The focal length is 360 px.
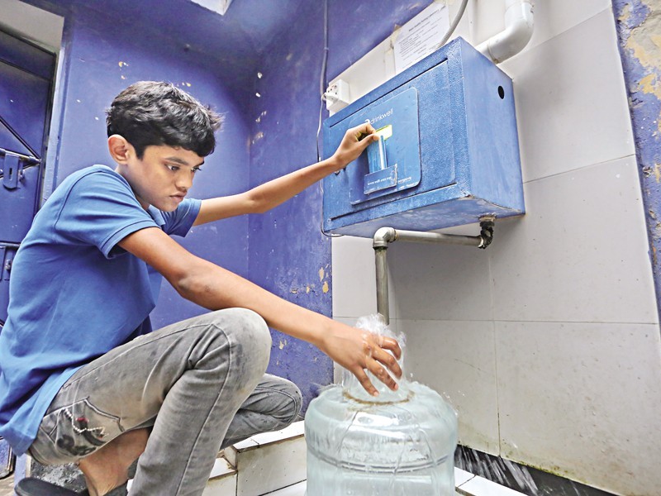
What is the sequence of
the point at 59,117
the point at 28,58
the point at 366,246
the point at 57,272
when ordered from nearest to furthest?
the point at 57,272
the point at 366,246
the point at 59,117
the point at 28,58

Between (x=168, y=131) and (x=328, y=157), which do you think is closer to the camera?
(x=168, y=131)

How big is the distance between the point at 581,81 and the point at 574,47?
90 millimetres

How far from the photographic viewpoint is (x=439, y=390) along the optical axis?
104 centimetres

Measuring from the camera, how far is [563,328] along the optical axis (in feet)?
2.68

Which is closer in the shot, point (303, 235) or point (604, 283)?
point (604, 283)

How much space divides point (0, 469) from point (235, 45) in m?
2.43

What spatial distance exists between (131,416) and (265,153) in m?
1.61

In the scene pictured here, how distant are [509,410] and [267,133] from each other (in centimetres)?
174

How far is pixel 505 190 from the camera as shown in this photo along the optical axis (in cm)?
84

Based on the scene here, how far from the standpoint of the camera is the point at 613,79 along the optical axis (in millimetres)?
778

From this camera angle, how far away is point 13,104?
1.92 metres

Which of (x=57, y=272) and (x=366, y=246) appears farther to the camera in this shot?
(x=366, y=246)

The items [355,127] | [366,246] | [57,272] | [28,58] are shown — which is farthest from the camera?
[28,58]

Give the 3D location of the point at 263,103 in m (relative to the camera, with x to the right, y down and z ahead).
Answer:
(-0.39, -0.83, 2.11)

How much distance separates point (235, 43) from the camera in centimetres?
209

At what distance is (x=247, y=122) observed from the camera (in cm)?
221

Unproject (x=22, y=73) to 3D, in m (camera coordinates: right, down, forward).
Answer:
(-1.60, -0.91, 1.96)

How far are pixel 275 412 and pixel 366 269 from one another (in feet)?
1.88

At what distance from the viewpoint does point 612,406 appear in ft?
2.40

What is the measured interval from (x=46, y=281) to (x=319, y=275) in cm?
97

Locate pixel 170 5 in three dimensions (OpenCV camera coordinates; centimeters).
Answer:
(-79, -120, 183)

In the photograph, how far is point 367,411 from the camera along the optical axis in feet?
2.61
